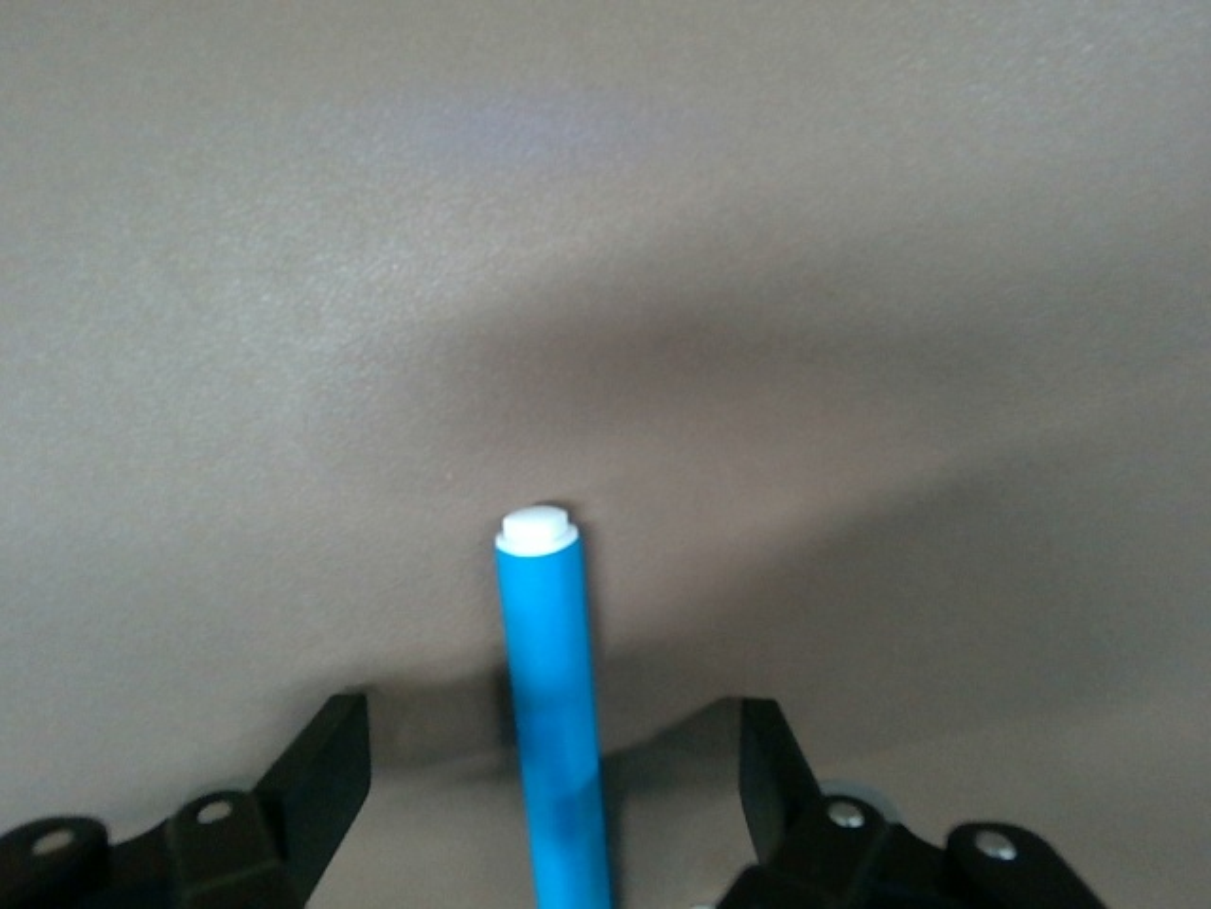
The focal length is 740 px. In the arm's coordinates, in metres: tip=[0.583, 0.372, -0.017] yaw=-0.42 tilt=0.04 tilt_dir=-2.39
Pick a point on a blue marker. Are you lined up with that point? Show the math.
Blue marker: at (557, 709)
Spot straight below the gripper: (562, 724)
Gap right in the image: about 0.001 m
Gap up in the image: about 0.014 m
Image right, in the arm's axes = (cos(yaw), sin(yaw)) = (cos(-0.42), sin(-0.42)) = (0.913, -0.408)
Image up, in the arm's axes = (-sin(yaw), cos(yaw)) = (0.408, 0.913)
Move = gap right * image right + gap up * image up = 0.001 * (0.913, -0.408) + 0.014 * (0.408, 0.913) = (0.007, 0.012) m
New position = tip + move = (0.583, 0.372) + (0.007, 0.012) = (0.590, 0.384) m
Length of the move = sqrt(0.007^2 + 0.012^2) = 0.014 m
Lined up (within 0.02 m)? 0.014 < 0.02, so yes
